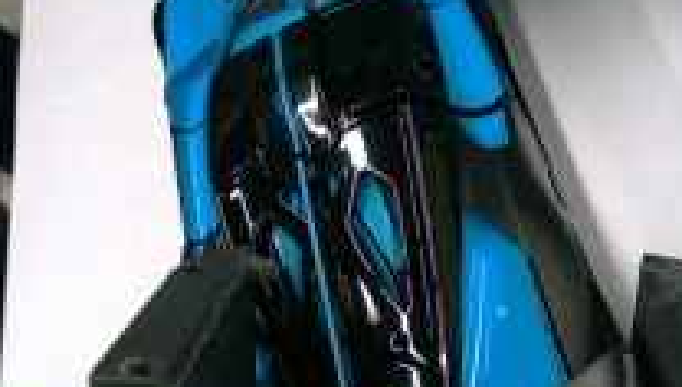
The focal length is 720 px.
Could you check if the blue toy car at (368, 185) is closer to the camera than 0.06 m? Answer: no
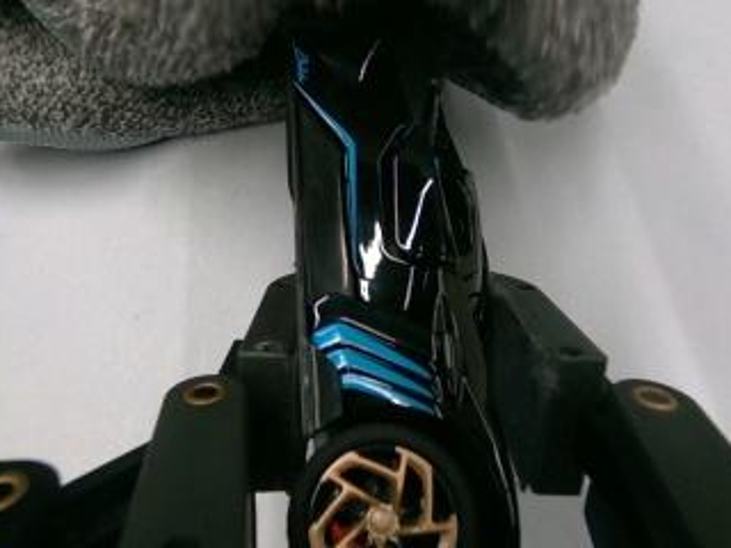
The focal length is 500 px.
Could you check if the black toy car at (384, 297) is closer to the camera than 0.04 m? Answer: no
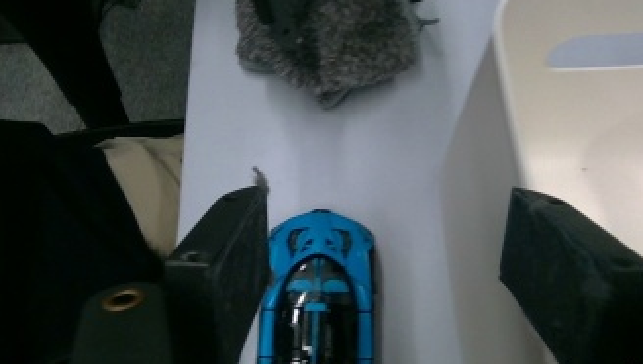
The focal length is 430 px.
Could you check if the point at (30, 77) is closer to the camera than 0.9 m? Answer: no
